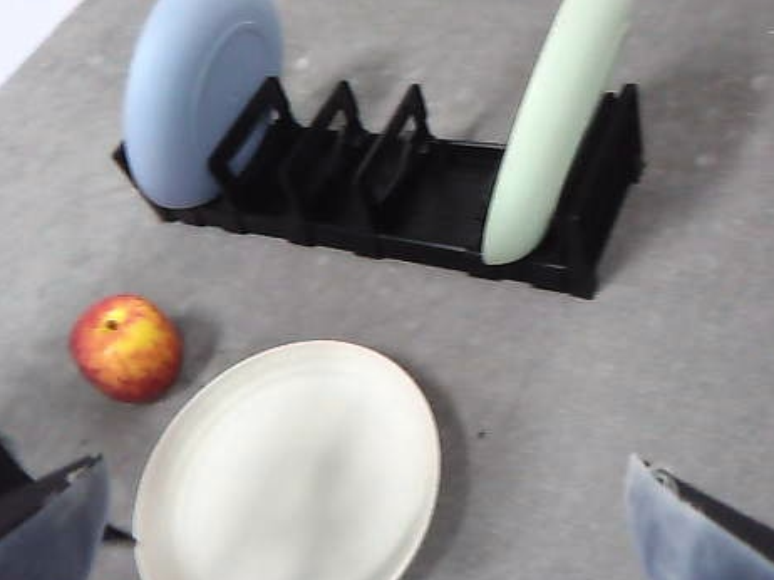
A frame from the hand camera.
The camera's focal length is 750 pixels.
1. Which is narrower in reality: the plate at pixel column 288, row 490 or the apple?
the apple
2. When the plate at pixel column 288, row 490 is moved to the apple, is the motion up or down in the image?
up
3. In the picture, is the apple further left or further right than the plate at pixel column 288, row 490?
left
